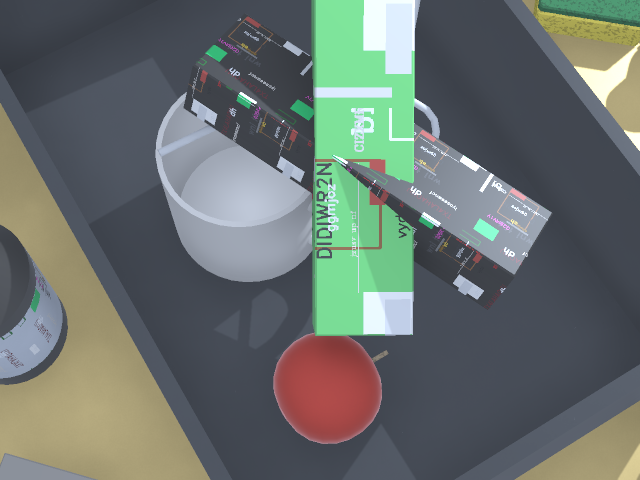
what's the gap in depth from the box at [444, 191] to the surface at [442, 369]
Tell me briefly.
8.9 cm more distance.

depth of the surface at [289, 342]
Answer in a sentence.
I'd say 63.1 cm.

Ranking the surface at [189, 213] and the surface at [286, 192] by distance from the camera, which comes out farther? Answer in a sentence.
My answer is the surface at [286, 192].

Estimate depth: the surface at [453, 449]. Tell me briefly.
Roughly 60.9 cm from the viewpoint.

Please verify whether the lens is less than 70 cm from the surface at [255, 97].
Yes

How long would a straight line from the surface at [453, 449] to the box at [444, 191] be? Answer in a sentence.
It comes to 15.8 cm.

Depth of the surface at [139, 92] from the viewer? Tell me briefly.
68.9 cm, roughly.

